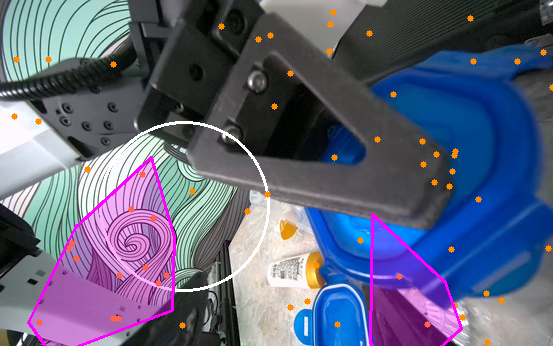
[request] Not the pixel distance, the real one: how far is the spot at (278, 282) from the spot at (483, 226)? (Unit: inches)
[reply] 11.8in
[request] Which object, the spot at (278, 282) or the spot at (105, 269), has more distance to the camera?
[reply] The spot at (105, 269)
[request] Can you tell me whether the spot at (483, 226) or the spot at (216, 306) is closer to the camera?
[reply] The spot at (483, 226)
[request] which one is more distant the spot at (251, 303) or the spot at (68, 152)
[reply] The spot at (251, 303)
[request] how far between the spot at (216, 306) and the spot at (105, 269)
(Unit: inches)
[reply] 14.5in
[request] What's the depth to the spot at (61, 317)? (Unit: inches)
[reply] 9.2in
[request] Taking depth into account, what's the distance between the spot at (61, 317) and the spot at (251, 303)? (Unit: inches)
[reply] 10.2in
